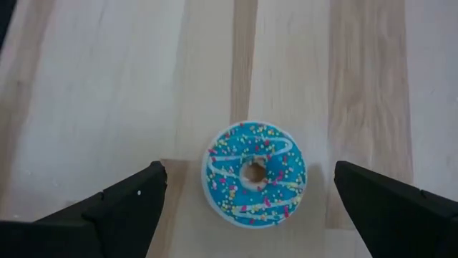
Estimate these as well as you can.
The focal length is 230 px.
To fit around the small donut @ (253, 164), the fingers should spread 47mm.
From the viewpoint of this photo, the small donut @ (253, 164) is 108mm away.
